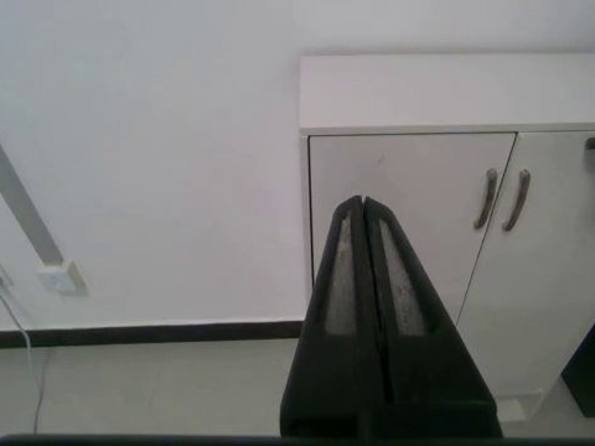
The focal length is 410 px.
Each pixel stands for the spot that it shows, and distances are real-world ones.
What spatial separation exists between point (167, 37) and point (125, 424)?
2.665ft

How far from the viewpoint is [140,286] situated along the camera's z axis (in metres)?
0.95

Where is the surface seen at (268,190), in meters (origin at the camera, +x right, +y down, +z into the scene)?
(-0.054, -0.062, 0.784)

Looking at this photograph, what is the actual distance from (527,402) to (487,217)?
59.3cm

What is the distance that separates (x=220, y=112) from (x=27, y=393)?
84.1 centimetres

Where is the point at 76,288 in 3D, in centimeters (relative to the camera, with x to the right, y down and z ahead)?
(-48.3, 14.3, 92.4)

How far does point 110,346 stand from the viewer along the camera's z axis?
107.0 centimetres

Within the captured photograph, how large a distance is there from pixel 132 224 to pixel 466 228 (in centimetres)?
63.8

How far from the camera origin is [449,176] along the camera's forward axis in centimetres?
45.9

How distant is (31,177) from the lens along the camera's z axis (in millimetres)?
772

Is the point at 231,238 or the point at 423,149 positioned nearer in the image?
the point at 423,149

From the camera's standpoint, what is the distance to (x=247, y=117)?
2.277ft

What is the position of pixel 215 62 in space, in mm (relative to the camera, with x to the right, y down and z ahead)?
(-126, -248, 640)

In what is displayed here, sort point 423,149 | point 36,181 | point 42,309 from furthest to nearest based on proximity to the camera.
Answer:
point 42,309, point 36,181, point 423,149

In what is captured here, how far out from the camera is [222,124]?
2.307ft

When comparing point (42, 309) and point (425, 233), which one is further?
point (42, 309)

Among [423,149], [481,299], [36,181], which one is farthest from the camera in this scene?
[36,181]

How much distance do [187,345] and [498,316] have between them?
0.76m

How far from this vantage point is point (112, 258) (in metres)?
0.89

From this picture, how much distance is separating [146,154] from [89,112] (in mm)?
107

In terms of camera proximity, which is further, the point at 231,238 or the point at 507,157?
the point at 231,238

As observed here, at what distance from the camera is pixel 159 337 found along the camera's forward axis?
3.440ft

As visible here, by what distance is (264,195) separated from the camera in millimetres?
790
